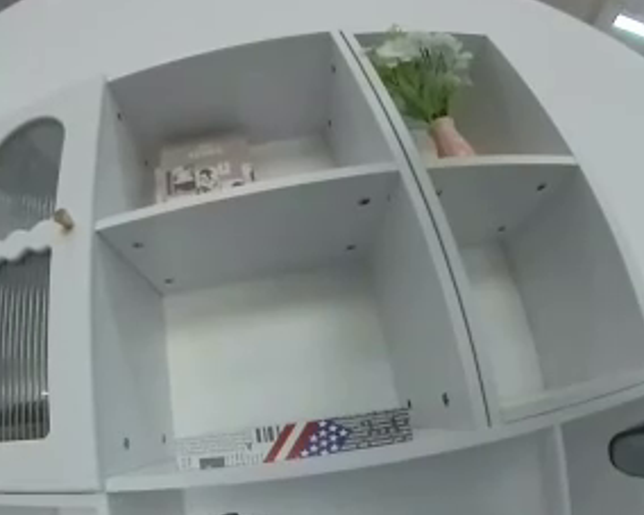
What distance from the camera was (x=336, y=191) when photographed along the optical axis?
1.460 feet

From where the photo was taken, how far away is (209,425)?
48.7cm

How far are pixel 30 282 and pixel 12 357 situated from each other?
0.323ft

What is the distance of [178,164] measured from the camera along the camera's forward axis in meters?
0.611

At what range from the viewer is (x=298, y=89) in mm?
646

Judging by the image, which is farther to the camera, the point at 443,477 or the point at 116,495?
the point at 443,477

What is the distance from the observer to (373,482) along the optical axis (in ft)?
1.566

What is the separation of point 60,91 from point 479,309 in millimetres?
830

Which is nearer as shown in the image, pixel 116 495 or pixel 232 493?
pixel 116 495

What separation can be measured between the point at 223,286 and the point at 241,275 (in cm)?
4.3

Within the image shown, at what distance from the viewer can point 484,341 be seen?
0.349 m

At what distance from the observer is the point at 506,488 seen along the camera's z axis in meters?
0.488

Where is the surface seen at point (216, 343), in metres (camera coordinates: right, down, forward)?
(-0.177, 0.144, 0.551)

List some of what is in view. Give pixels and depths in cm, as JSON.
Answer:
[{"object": "book", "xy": [300, 438], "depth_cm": 30.8}]

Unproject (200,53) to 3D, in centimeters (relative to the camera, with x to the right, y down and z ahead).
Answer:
(-17.8, -34.6, 53.1)

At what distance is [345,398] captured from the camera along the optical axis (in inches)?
20.90

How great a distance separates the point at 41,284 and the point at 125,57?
0.861 meters

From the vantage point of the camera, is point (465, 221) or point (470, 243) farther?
point (470, 243)
